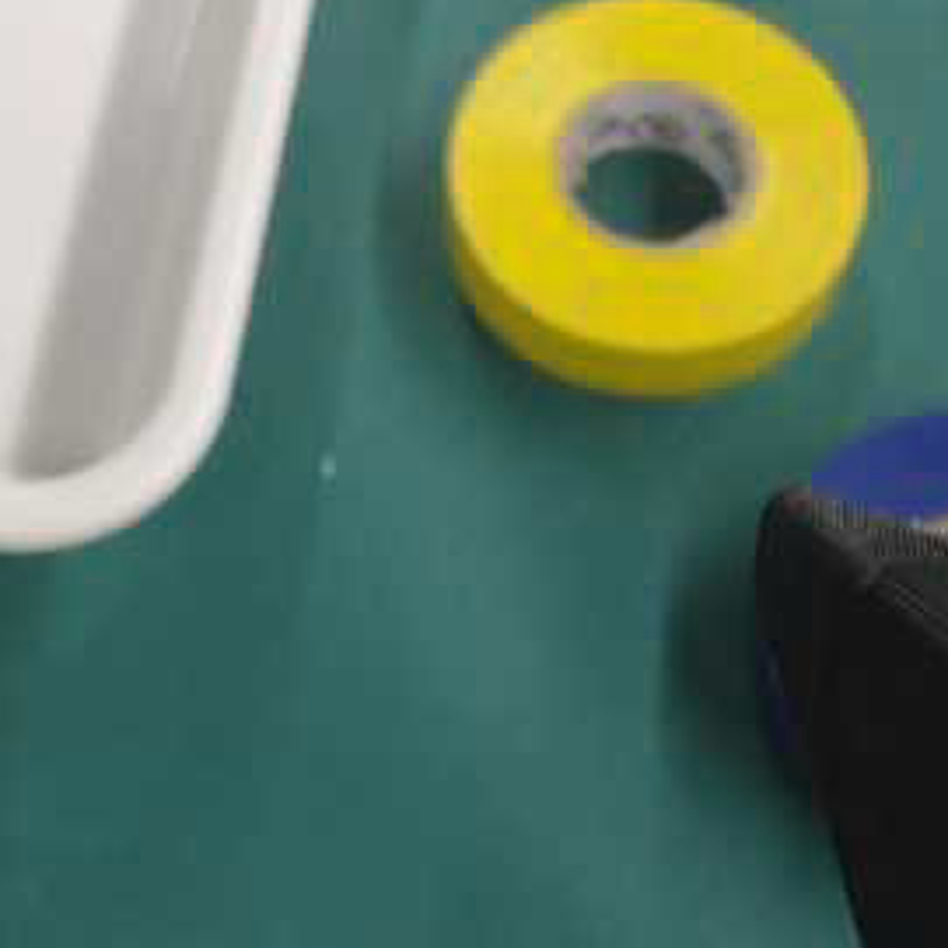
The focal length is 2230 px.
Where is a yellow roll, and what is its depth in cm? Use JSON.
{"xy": [669, 71], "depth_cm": 40.2}
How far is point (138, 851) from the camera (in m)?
0.360
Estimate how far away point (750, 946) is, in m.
0.353
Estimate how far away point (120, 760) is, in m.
0.366
